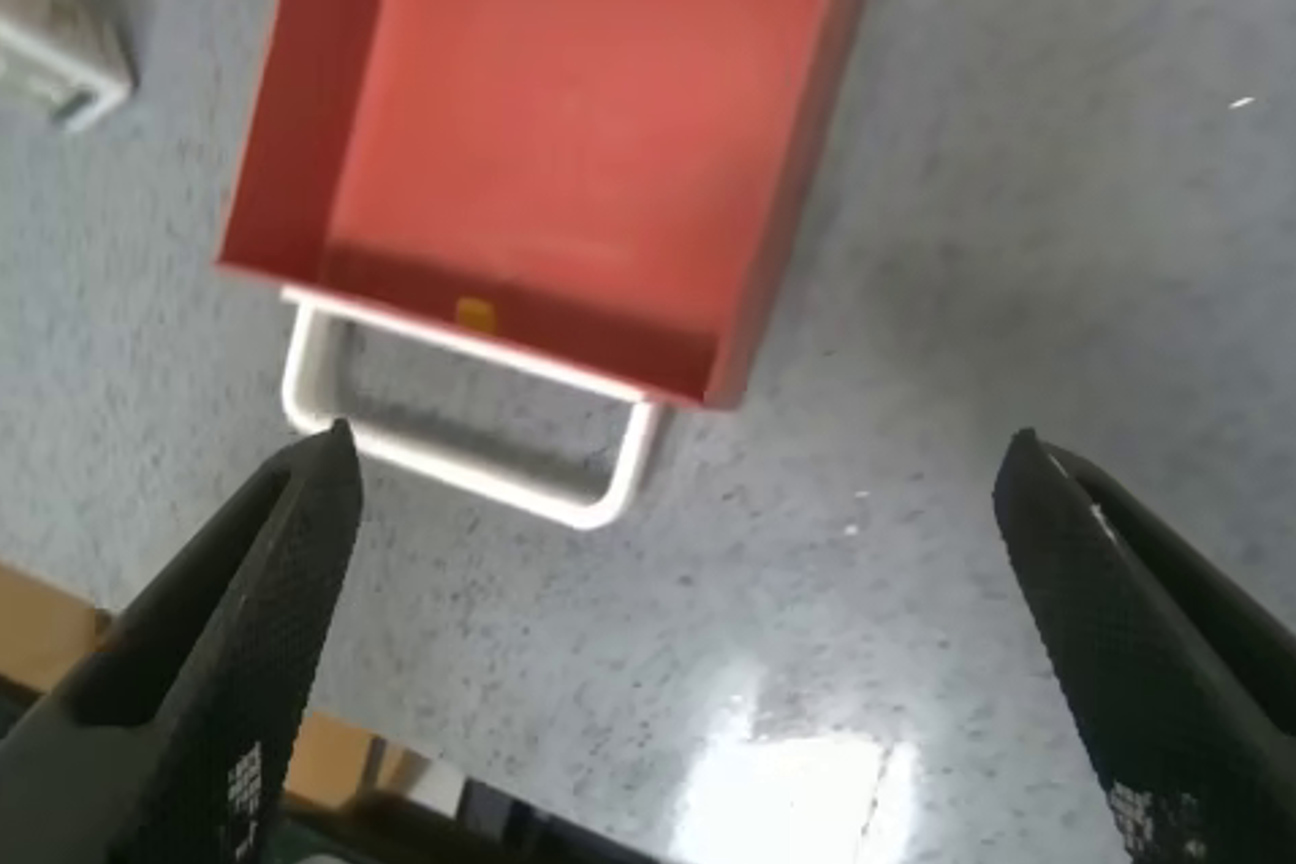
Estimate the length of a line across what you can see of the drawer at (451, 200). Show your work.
Real span ≈ 20.3 cm
Edges: (245, 151), (778, 280)
Span in pixels = √((778 - 245)² + (280 - 151)²) = 548 px
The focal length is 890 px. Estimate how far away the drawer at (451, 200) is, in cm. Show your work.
Depth = focal length · real span / span in pixels = 890 · 20.3 / 548 = 33.0 cm
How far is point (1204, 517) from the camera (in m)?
0.289
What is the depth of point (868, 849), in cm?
32.1
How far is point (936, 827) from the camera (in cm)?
31.5
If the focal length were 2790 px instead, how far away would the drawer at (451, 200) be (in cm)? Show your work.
Depth = focal length · real span / span in pixels = 2790 · 20.3 / 548 = 103.4 cm
